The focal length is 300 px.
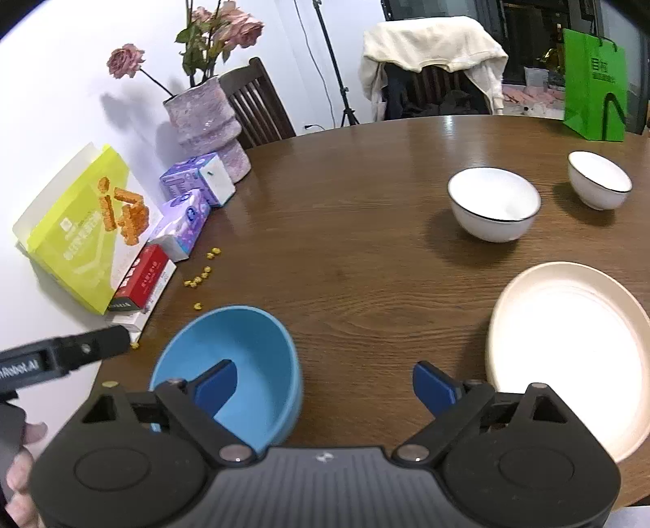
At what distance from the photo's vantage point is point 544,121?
21.21 inches

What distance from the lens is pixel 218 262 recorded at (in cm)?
46.5

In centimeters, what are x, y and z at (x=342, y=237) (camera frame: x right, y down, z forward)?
(2.3, -7.8, 42.3)

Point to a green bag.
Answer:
(595, 85)

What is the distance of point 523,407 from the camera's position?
67 mm

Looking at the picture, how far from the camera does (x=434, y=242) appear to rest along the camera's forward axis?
373 mm

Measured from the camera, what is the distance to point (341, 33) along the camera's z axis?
1269mm

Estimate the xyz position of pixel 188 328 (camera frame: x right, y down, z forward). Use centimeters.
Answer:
(-14.1, 3.6, 28.5)

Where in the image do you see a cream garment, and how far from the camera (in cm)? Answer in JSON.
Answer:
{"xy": [433, 44], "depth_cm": 94.3}

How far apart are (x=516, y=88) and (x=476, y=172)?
367.2 centimetres

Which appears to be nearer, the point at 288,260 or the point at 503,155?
the point at 288,260

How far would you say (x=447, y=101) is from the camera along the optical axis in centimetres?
113.2

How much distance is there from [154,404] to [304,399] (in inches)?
8.87

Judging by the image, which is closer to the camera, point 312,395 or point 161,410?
point 161,410

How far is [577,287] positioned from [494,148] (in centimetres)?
38.6

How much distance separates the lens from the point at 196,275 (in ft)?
1.519

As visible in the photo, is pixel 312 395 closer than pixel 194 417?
No

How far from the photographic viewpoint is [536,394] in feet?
0.236

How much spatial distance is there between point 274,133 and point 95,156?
2.715 ft
